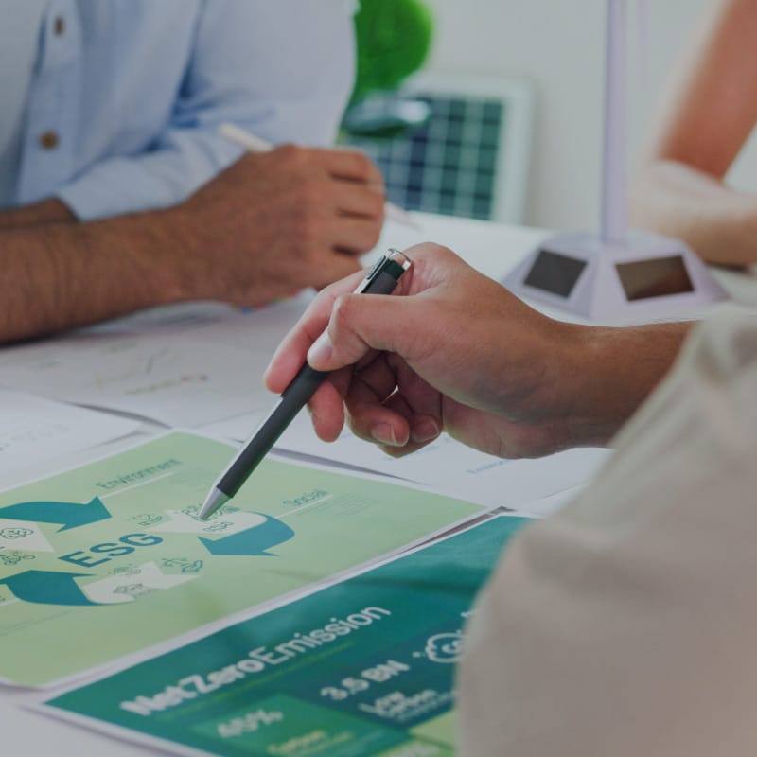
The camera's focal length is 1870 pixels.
<question>How far do you reckon the white pencil at (x=266, y=146) is from the black pen at (x=295, y=396) (inches)? Round it.</question>
<answer>16</answer>
<question>Check whether the width of the black pen at (x=295, y=396) is under 1 inch.</question>
<answer>yes</answer>
<question>Which object, the white pencil or the black pen at (x=295, y=396), has more distance to the camera?</question>
<answer>white pencil</answer>
